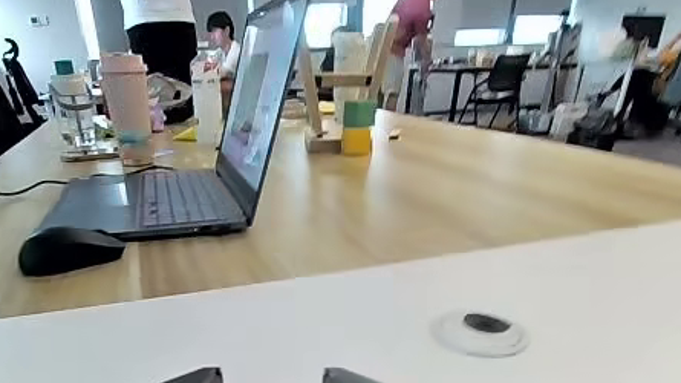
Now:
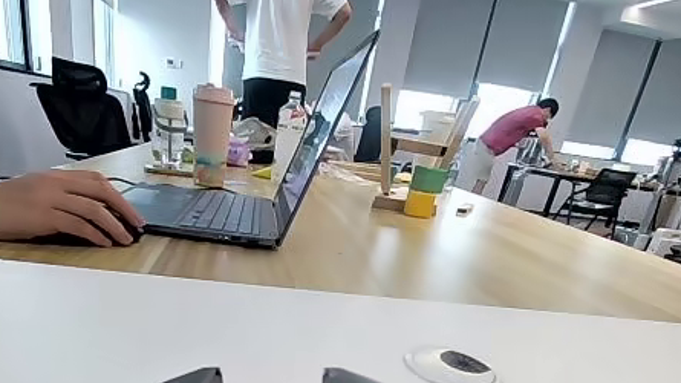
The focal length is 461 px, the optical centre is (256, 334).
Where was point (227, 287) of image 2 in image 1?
[231, 294]
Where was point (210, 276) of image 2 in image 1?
[202, 283]
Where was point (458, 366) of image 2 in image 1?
[483, 329]
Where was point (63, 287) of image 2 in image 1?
[72, 341]
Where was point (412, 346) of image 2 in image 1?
[434, 317]
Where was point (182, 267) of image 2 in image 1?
[169, 277]
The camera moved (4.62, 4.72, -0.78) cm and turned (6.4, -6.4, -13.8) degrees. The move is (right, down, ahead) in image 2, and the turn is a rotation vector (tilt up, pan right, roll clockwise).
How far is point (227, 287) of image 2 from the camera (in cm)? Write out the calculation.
Match in image 1: (231, 294)
Lens distortion: small
Without the rotation = (231, 294) rotated by (-6.4, 6.4, 13.8) degrees = (286, 347)
Shift in y = 347 - 287 = 60 px
Pixels from centre = 347 - 334 = 13 px
Depth = (focal length * move down - pixels from centre * move ahead) / shift = (461 * 4.72 - 13 * (-0.78)) / 60 = (2175.92 - (-10.14)) / 60 = 2186.06 / 60 = 36.4 cm
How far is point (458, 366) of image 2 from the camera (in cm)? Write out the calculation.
Match in image 1: (483, 329)
Lens distortion: small
Without the rotation = (483, 329) rotated by (-6.4, 6.4, 13.8) degrees = (542, 447)
Shift in x = 542 - 458 = 84 px
Pixels from centre = 542 - 256 = 286 px
Depth = (focal length * move right - pixels from centre * move ahead) / shift = (461 * 4.62 - 286 * (-0.78)) / 84 = (2129.82 - (-223.08)) / 84 = 2352.9 / 84 = 28.0 cm
